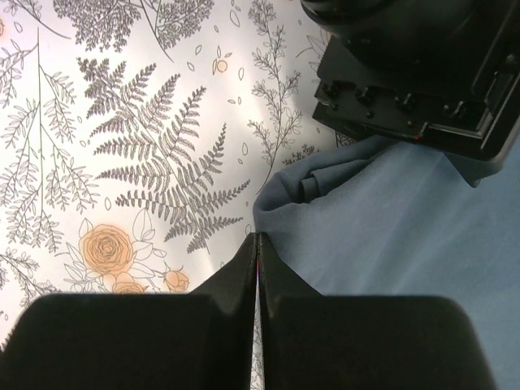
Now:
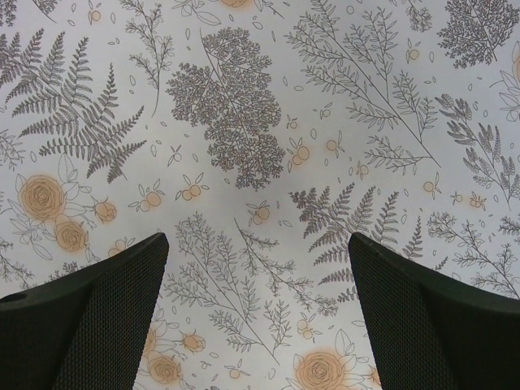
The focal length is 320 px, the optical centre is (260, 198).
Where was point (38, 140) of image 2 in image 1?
[118, 188]
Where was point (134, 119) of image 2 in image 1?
[235, 192]
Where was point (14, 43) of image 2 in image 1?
[117, 72]
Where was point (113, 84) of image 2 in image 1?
[221, 148]
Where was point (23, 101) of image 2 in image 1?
[111, 140]
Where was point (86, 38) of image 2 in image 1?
[203, 88]
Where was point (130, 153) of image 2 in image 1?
[220, 227]
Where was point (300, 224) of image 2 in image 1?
hidden
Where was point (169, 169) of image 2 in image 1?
hidden
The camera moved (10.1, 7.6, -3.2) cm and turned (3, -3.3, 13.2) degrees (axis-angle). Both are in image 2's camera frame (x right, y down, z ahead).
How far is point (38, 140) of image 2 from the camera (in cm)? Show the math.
Same point in image 1: (118, 188)
Lens distortion: small
Corrected for the turn = (118, 188) rotated by (-3, 3.3, -13.2) degrees = (142, 235)
Shift in x = 142 − 38 = 104 px
Pixels from centre = 142 − 260 = -118 px
Depth = (focal length × move right − pixels from centre × move ahead) ÷ shift = (320 × 10.1 − (-118) × (-3.2)) ÷ 104 = (3232 − 377.6) ÷ 104 = 2854.4 ÷ 104 = 27.4 cm
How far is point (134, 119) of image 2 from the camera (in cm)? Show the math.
Same point in image 1: (235, 192)
Lens distortion: small
Corrected for the turn = (235, 192) rotated by (-3, 3.3, -13.2) degrees = (255, 212)
Shift in x = 255 − 134 = 121 px
Pixels from centre = 255 − 260 = -5 px
Depth = (focal length × move right − pixels from centre × move ahead) ÷ shift = (320 × 10.1 − (-5) × (-3.2)) ÷ 121 = (3232 − 16) ÷ 121 = 3216 ÷ 121 = 26.6 cm
